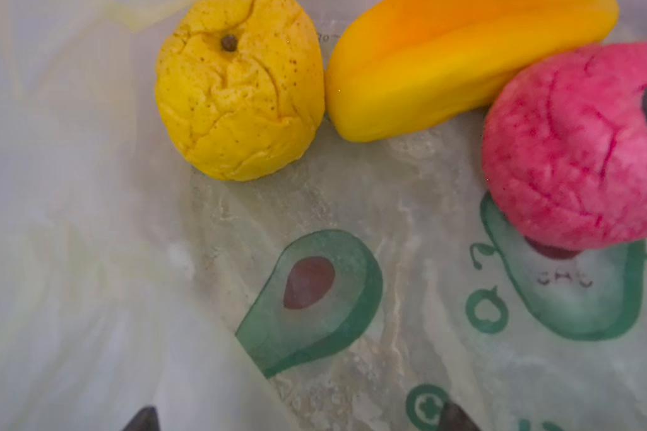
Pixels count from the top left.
Q1. If the photo were cut vertically halfway between the lemon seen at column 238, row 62 and the long yellow fruit seen at column 427, row 57, would the long yellow fruit seen at column 427, row 57 be on the right or left piece?
A1. right

Q2. From the camera's view, the long yellow fruit seen at column 427, row 57 is on which side of the lemon: left or right?
A2. right

